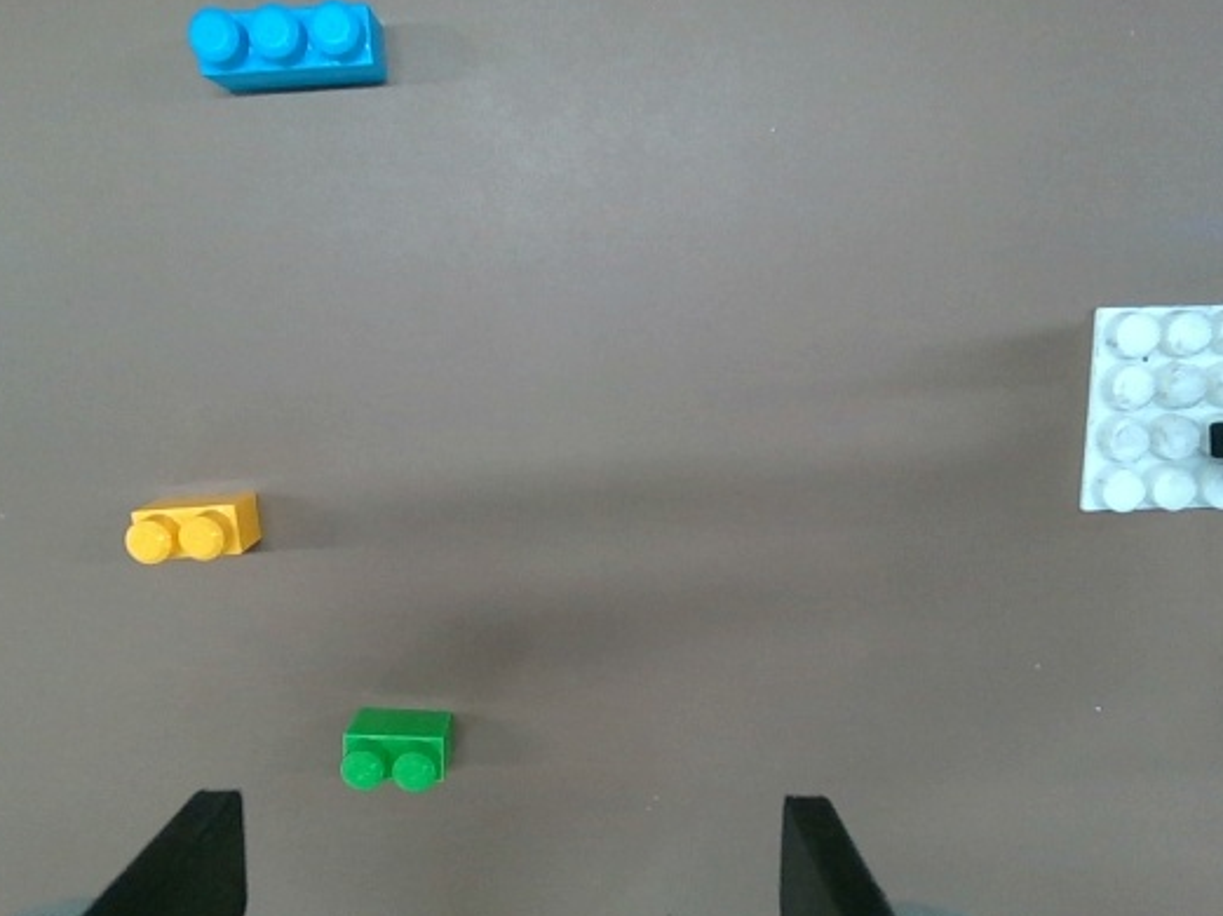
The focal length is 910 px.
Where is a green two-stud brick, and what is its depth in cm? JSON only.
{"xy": [404, 748], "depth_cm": 56.0}
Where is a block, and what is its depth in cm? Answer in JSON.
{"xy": [278, 48], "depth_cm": 47.8}
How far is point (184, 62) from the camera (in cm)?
52.3
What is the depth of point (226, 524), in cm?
53.4
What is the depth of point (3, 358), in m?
0.554
